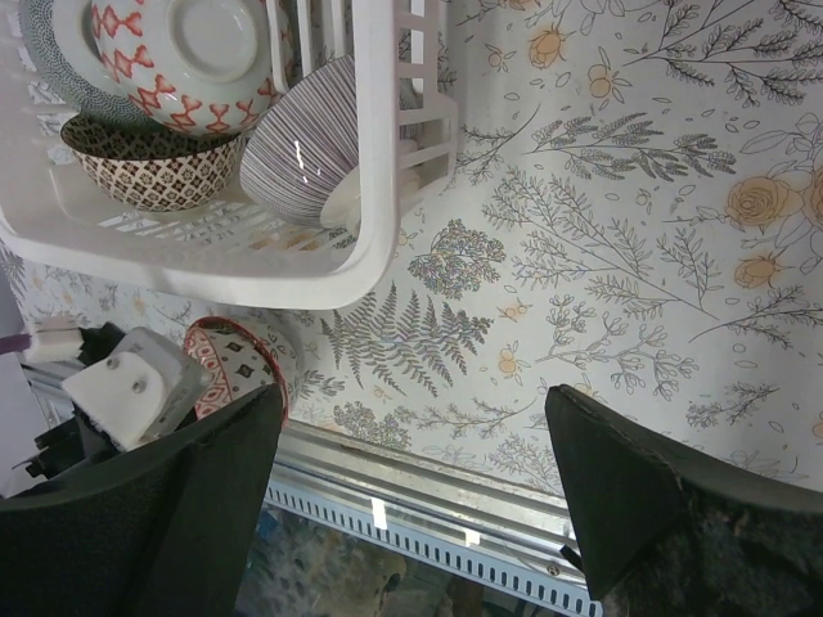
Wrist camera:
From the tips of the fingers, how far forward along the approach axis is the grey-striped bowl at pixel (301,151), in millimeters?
136 millimeters
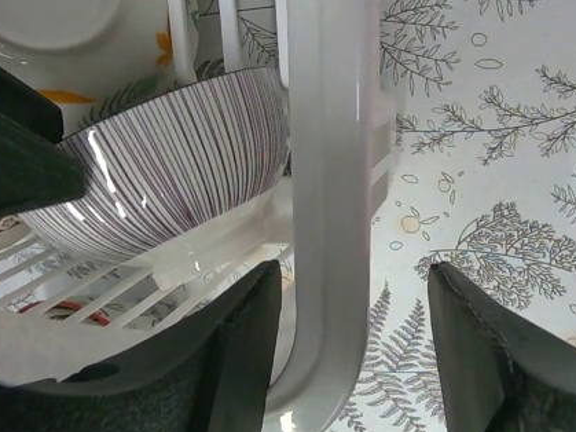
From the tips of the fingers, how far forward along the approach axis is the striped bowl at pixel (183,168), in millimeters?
37 millimeters
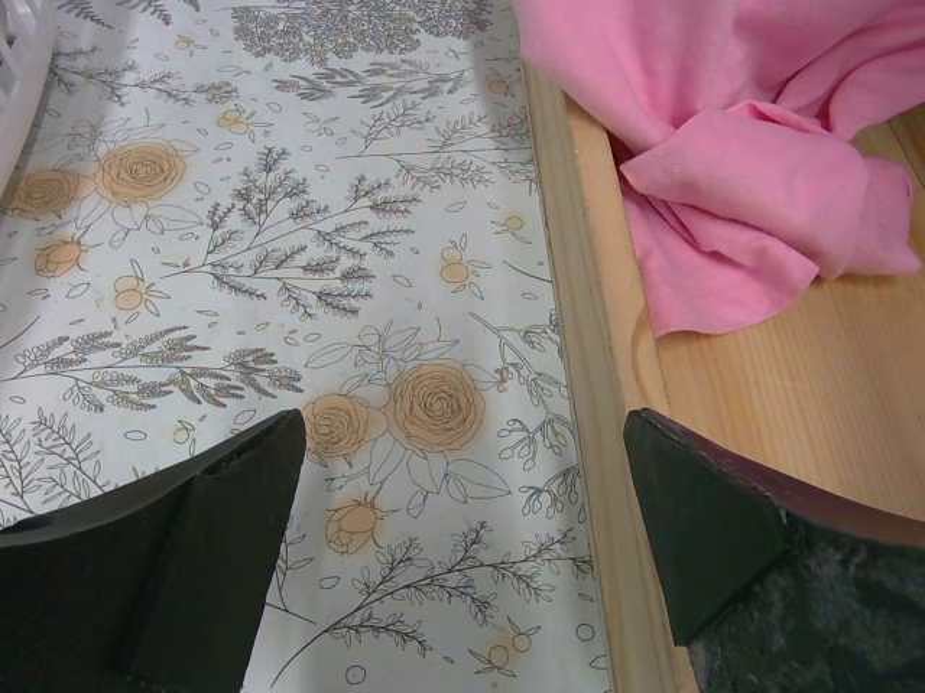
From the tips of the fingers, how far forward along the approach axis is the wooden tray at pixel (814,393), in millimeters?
64 millimeters
